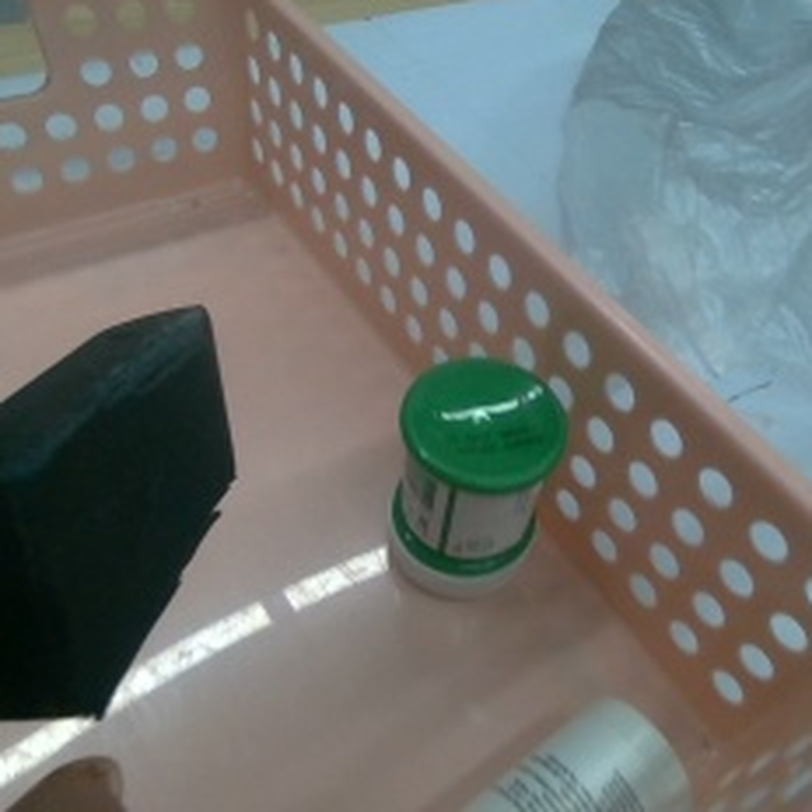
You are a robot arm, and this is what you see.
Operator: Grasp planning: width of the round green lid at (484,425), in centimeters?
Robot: 3.8 cm
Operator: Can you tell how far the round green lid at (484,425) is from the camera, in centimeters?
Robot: 17.7 cm
